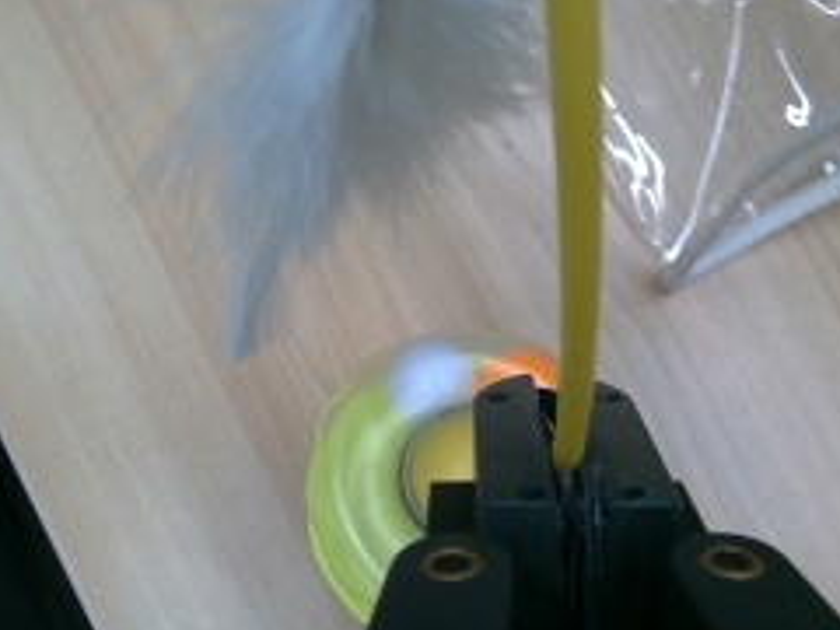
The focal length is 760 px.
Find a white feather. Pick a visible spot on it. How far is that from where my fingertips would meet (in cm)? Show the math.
Where the fingertips would meet: pixel (545, 429), depth ≈ 11.2 cm
White feather: pixel (386, 61), depth ≈ 32.5 cm
Ahead = object depth − fingertip depth = 32.5 − 11.2 = 21.3 cm
Right of the fingertips ≈ -5.1 cm
Down from the fingertips ≈ -14.5 cm
Total distance = √(ahead² + right² + down²) = √(21.3² + (-5.1)² + (-14.5)²) = 26.3 cm
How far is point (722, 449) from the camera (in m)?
0.325
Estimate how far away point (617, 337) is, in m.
0.324
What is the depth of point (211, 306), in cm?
30.4
